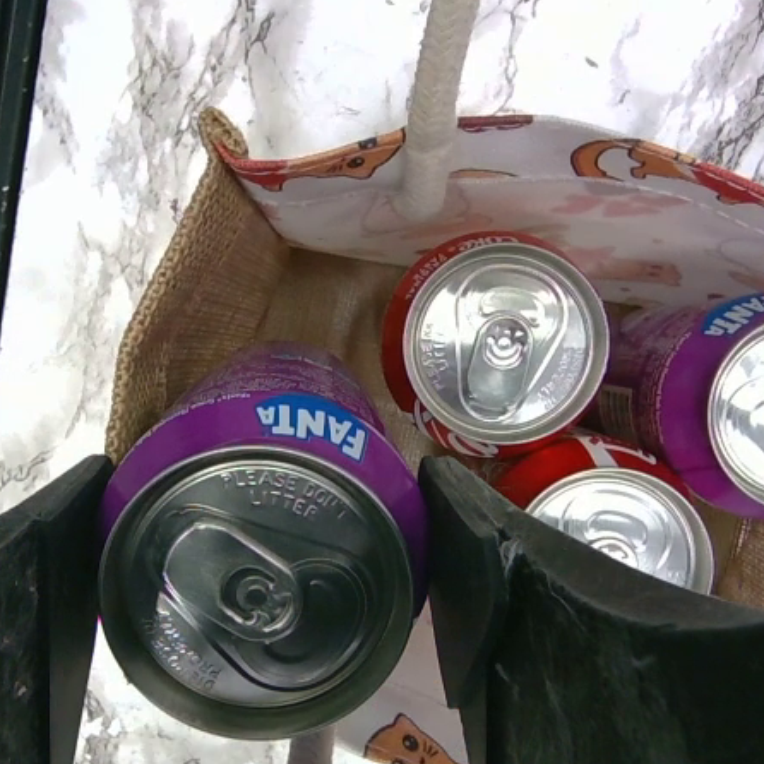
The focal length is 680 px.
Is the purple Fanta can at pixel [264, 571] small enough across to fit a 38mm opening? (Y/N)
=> N
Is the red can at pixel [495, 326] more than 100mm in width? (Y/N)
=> N
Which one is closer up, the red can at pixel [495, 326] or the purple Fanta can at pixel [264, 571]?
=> the purple Fanta can
